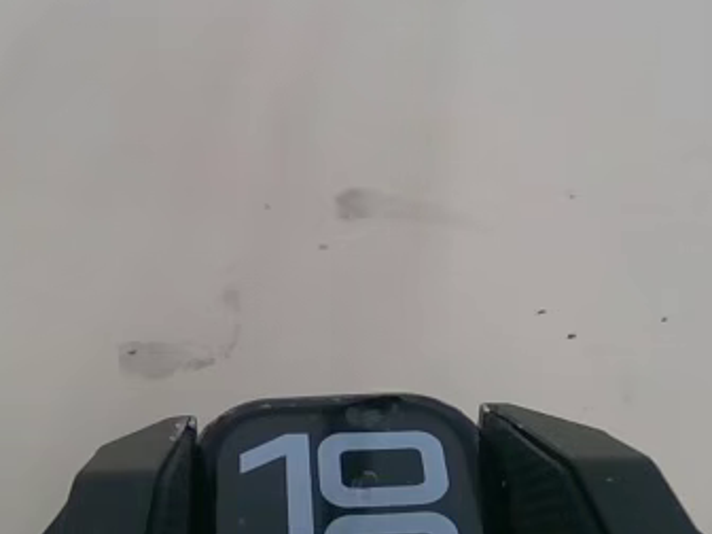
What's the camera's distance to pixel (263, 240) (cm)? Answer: 16.5 centimeters.
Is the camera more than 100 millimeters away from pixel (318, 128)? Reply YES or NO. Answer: YES.
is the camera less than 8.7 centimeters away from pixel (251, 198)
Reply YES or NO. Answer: NO.
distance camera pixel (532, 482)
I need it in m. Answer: 0.083 meters.
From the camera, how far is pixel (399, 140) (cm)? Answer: 18.5 centimeters.
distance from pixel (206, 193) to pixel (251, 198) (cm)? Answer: 0.9 centimeters.
